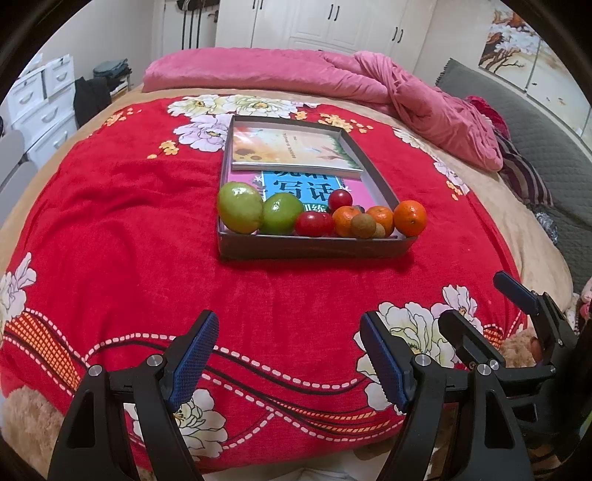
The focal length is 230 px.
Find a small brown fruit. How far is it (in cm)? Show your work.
Position in the image: (362, 224)
Edge pixels: (363, 213), (363, 238)
Size in pixels = 238 - 213 = 25 px
Physical size ≈ 2.5 cm
Distance = focal length × physical size / size in pixels = 230 × 2.5 / 25 = 23.0 cm
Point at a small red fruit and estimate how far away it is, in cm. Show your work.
Position in the image: (340, 197)
Edge pixels: (327, 203), (351, 195)
Size in pixels = √((351 - 327)² + (203 - 195)²) = 25 px
Physical size ≈ 3.1 cm
Distance = focal length × physical size / size in pixels = 230 × 3.1 / 25 = 28.5 cm
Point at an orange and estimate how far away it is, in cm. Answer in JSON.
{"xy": [410, 218], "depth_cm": 21.9}
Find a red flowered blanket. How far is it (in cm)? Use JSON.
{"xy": [115, 264], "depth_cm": 18.1}
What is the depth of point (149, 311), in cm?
16.6
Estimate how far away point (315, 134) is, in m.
0.406
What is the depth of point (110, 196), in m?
0.231
